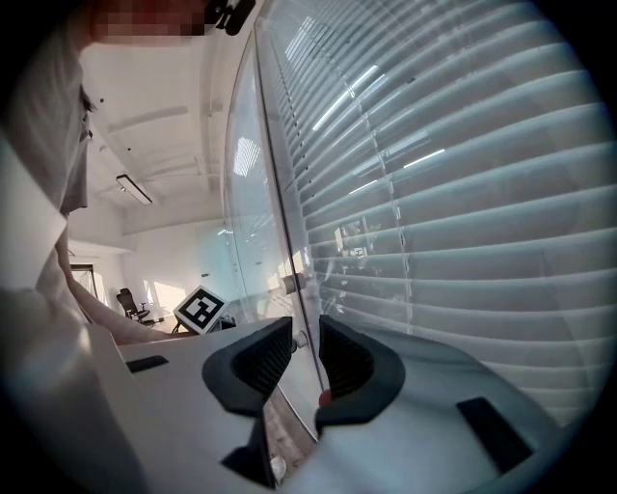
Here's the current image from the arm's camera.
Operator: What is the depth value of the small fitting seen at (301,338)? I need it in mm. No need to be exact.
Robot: 247
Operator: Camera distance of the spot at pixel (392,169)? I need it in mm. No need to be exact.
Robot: 106
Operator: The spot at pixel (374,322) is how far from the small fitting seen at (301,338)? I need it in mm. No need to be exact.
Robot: 157
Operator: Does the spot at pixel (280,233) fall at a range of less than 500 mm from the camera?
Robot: Yes
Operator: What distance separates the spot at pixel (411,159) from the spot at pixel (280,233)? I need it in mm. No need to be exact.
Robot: 212
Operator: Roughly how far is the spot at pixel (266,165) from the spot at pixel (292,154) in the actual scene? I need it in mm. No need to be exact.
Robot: 54
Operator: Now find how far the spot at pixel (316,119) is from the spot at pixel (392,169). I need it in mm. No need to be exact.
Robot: 141
